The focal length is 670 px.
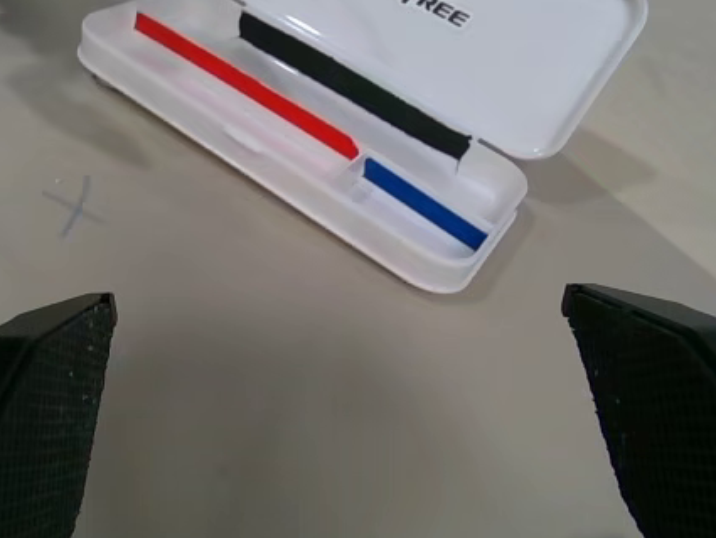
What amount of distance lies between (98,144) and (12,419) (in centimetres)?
20.7

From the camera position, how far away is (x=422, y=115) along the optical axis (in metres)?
0.282

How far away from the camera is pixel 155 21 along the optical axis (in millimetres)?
282

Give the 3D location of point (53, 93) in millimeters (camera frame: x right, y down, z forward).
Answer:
(-127, -73, 263)

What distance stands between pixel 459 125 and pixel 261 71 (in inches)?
3.79

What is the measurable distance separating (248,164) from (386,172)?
55 mm

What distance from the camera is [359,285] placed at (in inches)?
9.15

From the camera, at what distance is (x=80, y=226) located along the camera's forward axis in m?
0.219

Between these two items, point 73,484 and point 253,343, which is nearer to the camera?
point 73,484

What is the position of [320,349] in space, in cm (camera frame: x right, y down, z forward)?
(-1.2, 2.5, 20.7)

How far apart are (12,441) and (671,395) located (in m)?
0.072

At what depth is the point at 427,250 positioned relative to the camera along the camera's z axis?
235 mm

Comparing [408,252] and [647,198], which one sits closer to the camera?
[408,252]

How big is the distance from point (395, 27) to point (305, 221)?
0.091m

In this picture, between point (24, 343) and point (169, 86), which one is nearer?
point (24, 343)

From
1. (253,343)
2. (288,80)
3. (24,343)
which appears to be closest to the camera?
(24,343)

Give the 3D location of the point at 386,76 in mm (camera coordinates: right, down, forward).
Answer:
(11, -80, 276)

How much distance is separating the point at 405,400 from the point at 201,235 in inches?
3.58

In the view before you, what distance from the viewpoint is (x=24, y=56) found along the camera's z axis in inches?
10.78

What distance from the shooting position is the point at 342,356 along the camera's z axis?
20.7 cm

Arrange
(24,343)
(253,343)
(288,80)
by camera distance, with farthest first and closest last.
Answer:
(288,80) → (253,343) → (24,343)

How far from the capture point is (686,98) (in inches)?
17.10

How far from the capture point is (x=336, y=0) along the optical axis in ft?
0.924
